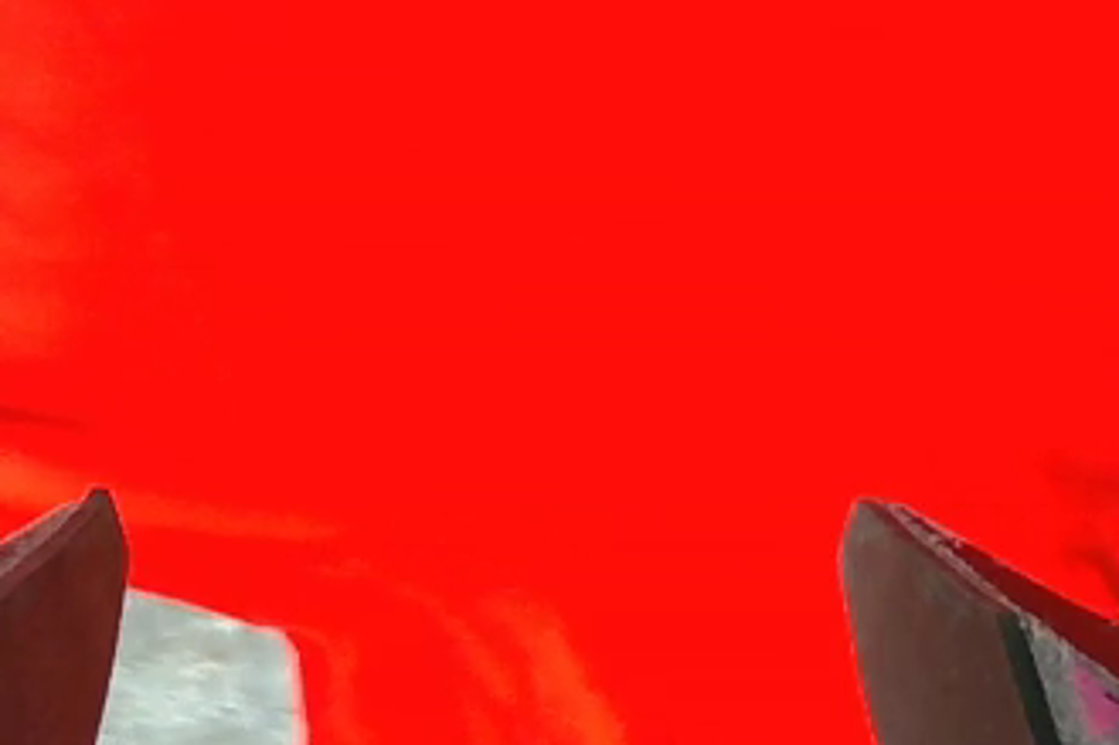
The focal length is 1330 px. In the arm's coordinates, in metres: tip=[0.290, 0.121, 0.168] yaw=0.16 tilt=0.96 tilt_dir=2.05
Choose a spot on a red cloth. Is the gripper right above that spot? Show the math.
Red cloth: pixel (491, 66)
Going straight down, the gripper lands at: (786, 451)
Error right in the picture ~ -0.069 m
Error up in the picture ~ 0.091 m
Picture right, in the arm's axes = (cos(yaw), sin(yaw)) = (cos(0.16), sin(0.16)) = (0.987, 0.159)
Picture up, in the arm's axes = (-sin(yaw), cos(yaw)) = (-0.159, 0.987)
Move = error right * picture right + error up * picture up = -0.069 * (0.987, 0.159) + 0.091 * (-0.159, 0.987) = (-0.083, 0.079) m
New position = tip + move = (0.290, 0.121) + (-0.083, 0.079) = (0.207, 0.200) m
Distance to move = sqrt((-0.083)**2 + 0.079**2) = 0.115 m
Lined up (within 0.02 m)? 0.115 >= 0.02, so no
